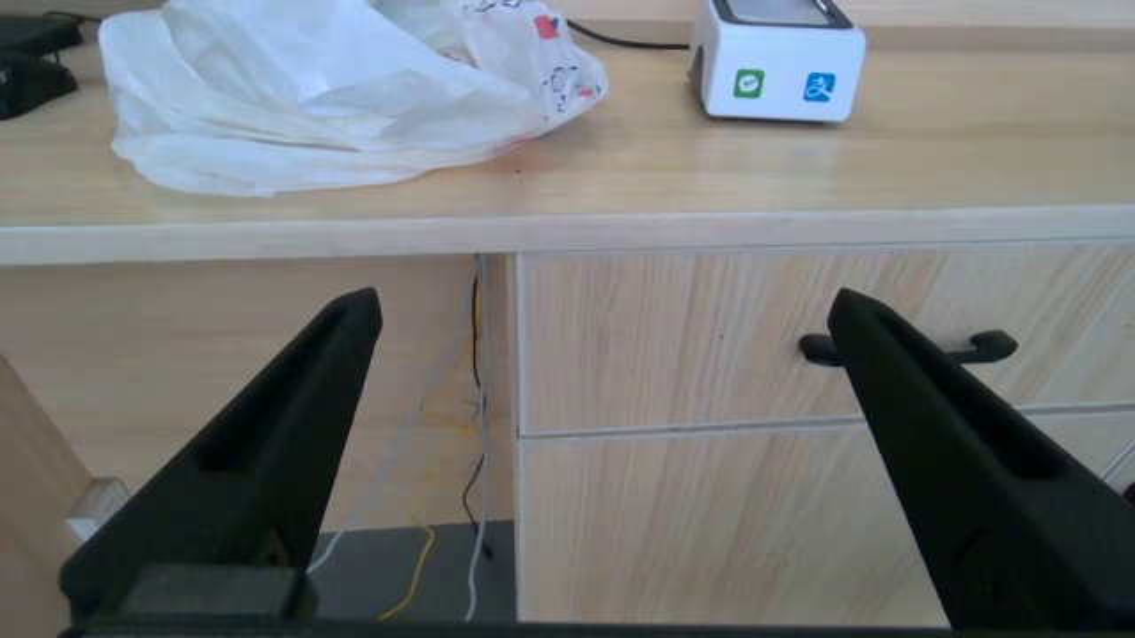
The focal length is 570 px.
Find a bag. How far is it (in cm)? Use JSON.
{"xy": [337, 89], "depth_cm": 29.6}
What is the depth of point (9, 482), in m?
0.866
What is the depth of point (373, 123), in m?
0.278
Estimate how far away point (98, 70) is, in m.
0.465
